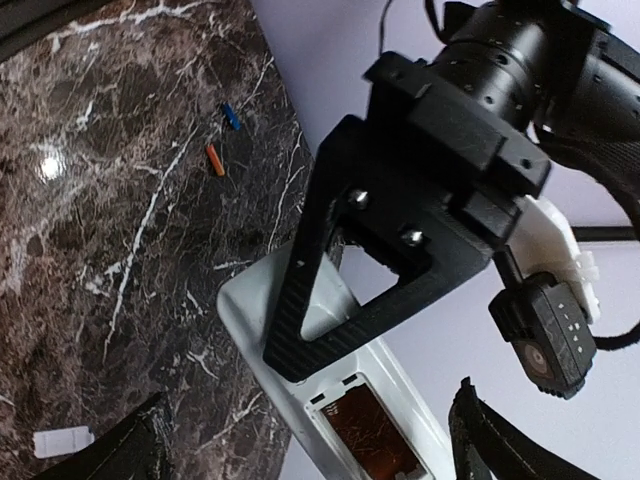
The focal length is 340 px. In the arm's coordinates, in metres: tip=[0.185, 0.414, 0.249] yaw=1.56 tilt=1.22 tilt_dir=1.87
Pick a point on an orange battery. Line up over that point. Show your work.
Orange battery: pixel (212, 152)
Going straight down, the gripper lands at: (5, 296)
Error right in the picture ≈ 0.261 m
Error up in the picture ≈ 0.112 m
Picture right, in the arm's axes = (cos(yaw), sin(yaw)) = (cos(1.56), sin(1.56)) = (0.011, 1.000)
Picture up, in the arm's axes = (-sin(yaw), cos(yaw)) = (-1.000, 0.011)
Move = error right × picture right + error up × picture up = 0.261 × (0.011, 1.000) + 0.112 × (-1.000, 0.011) = (-0.109, 0.262) m
Target = tip + move = (0.185, 0.414) + (-0.109, 0.262) = (0.076, 0.676) m
Length of the move = √((-0.109)² + 0.262²) = 0.284 m
Already lined up (within 0.02 m)? 0.284 ≥ 0.02, so no
